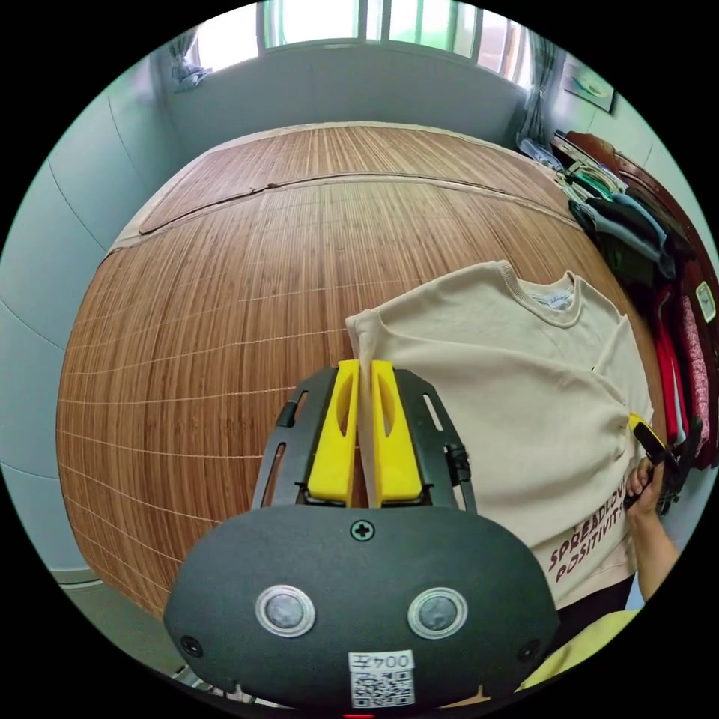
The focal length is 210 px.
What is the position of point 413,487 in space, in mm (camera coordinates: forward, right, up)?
(62, 17, -40)

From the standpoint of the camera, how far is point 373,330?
0.20 metres

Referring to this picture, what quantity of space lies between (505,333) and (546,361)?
65 millimetres

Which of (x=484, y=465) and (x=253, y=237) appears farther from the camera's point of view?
(x=253, y=237)

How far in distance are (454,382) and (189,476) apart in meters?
0.29

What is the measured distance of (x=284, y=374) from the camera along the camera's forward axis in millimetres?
202

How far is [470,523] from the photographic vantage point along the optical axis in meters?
0.04

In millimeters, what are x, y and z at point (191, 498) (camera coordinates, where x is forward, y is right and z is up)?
(155, -183, -141)

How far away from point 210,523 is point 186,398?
14.0 centimetres

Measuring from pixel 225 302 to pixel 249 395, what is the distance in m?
0.13

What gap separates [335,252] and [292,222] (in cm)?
10.6

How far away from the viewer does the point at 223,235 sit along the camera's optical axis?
10.69 inches

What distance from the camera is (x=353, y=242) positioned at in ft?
0.86

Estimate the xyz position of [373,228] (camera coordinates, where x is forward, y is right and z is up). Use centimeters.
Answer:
(27.3, 1.7, 20.3)

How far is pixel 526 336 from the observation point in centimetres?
21.8

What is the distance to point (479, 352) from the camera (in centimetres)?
20.0

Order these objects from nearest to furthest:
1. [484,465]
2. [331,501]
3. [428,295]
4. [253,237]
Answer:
[331,501]
[484,465]
[428,295]
[253,237]

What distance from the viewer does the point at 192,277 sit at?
0.24 meters

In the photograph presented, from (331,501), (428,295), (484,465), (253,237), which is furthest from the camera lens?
(253,237)

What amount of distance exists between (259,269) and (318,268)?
0.268ft

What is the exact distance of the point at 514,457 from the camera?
170 mm

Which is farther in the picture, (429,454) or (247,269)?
(247,269)

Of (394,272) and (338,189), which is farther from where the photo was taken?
(338,189)
